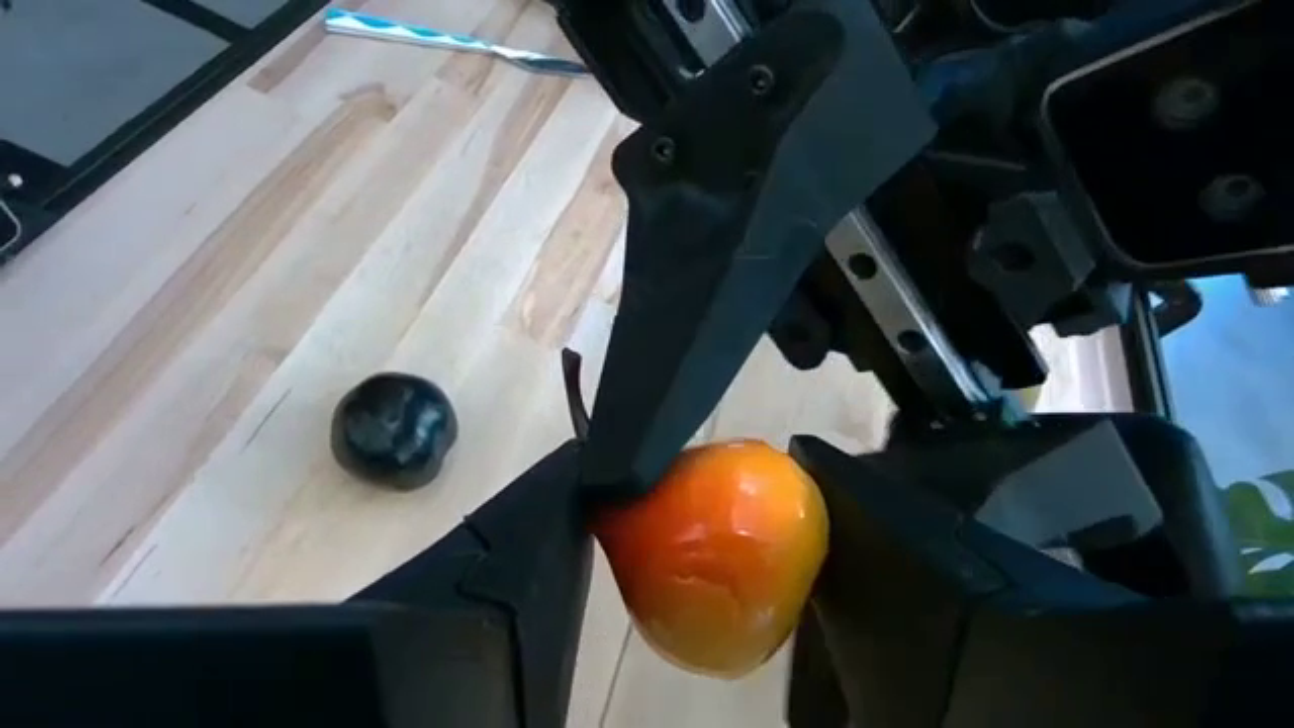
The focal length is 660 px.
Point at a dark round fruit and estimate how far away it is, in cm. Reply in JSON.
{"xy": [391, 429], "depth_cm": 30.5}
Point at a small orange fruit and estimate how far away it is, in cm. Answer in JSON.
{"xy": [712, 551], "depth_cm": 8.3}
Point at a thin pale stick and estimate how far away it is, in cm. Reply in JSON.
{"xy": [435, 39], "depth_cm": 50.8}
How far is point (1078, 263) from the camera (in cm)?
12.4
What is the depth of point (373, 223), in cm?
40.9
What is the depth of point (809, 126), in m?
0.10
